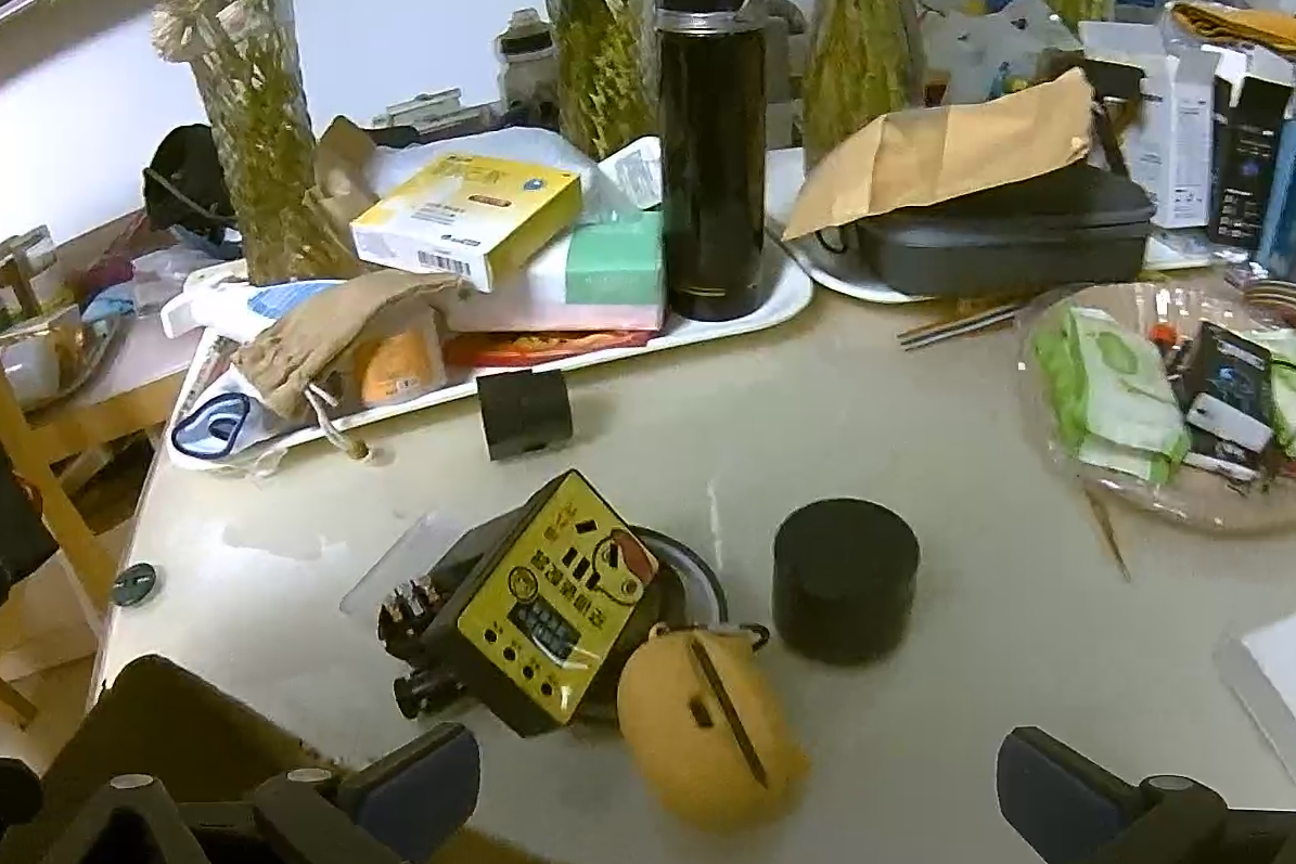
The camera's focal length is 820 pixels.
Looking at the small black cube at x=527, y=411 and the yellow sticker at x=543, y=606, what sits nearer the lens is the yellow sticker.
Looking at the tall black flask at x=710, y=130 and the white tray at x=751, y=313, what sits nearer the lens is the tall black flask.
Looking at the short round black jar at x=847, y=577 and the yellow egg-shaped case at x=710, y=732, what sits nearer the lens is the yellow egg-shaped case.
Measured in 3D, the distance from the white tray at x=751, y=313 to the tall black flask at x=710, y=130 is 12.7 centimeters.
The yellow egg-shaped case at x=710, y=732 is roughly 5.4 centimeters across.
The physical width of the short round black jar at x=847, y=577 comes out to 5.6 centimeters.
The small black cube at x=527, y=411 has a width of 4.6 centimeters.
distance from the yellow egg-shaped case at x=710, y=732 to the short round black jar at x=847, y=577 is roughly 8.4 centimeters
